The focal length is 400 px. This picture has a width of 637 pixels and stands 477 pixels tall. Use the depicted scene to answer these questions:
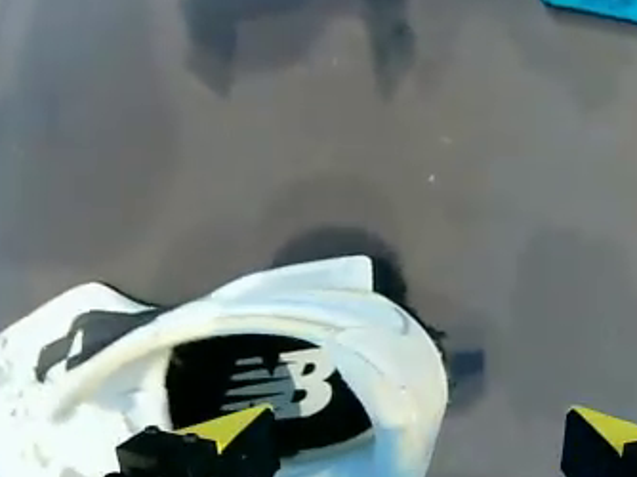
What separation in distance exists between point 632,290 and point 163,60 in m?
0.32

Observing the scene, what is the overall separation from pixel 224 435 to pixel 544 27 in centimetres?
27.1

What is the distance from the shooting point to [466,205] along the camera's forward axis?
20.1cm

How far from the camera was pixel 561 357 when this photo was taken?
0.639 ft

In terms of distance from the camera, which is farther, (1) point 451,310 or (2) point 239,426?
(1) point 451,310

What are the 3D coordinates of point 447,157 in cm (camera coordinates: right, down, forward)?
(6.7, -4.4, 20.3)

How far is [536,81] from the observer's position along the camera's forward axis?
0.661 feet

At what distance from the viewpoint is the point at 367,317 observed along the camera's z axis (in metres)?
0.12

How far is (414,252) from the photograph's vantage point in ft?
0.66

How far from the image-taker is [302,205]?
0.674 feet

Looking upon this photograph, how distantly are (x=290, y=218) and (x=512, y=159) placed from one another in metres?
0.12

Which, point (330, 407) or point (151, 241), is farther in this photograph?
point (151, 241)

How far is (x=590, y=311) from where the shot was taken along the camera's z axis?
0.639ft

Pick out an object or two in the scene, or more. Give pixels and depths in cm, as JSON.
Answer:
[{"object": "dark insole", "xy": [252, 380], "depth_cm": 16.2}]

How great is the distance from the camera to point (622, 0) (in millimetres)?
174

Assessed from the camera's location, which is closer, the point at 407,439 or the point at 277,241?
the point at 407,439

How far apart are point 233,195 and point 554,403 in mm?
218

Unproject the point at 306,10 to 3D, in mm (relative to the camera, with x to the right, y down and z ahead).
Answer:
(-15, -133, 210)
